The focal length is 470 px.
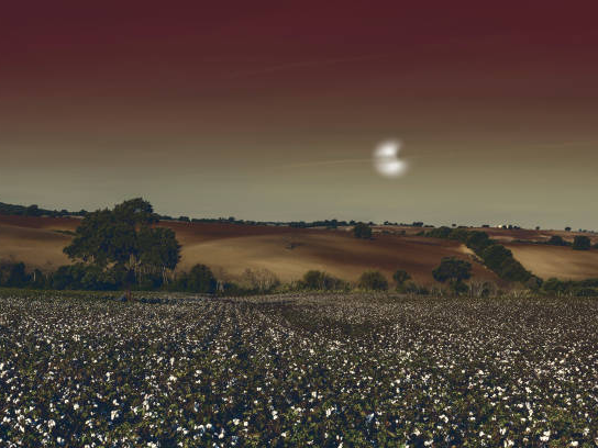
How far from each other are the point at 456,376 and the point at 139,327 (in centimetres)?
1602

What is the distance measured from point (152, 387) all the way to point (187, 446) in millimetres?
4656

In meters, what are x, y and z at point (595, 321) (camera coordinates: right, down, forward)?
(20.75, 6.83, 32.56)

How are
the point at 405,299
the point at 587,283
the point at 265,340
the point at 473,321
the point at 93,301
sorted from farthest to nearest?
the point at 587,283
the point at 405,299
the point at 93,301
the point at 473,321
the point at 265,340

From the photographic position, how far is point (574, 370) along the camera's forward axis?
694 inches

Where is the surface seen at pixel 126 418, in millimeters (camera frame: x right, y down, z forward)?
(-4166, 4736, 11562)

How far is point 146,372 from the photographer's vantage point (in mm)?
15584

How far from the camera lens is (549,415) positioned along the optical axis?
1228 centimetres

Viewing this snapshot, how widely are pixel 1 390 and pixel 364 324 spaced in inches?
874

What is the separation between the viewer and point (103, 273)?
179ft

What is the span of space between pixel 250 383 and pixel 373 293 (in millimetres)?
51745

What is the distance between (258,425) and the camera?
37.3ft

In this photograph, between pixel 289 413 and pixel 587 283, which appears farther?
pixel 587 283

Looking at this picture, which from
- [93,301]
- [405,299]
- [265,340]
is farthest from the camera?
[405,299]

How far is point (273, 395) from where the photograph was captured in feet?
44.9

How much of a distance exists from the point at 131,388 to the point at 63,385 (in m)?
1.96

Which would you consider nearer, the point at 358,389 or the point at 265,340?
the point at 358,389

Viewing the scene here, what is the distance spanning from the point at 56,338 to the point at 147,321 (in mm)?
7575

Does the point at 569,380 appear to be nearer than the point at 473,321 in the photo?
Yes

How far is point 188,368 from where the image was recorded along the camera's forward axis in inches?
636

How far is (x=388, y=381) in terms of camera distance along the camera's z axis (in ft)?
50.7

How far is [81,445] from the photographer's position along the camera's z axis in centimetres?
990

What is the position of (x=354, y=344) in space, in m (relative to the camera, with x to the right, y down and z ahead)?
(2.72, 5.90, 23.06)
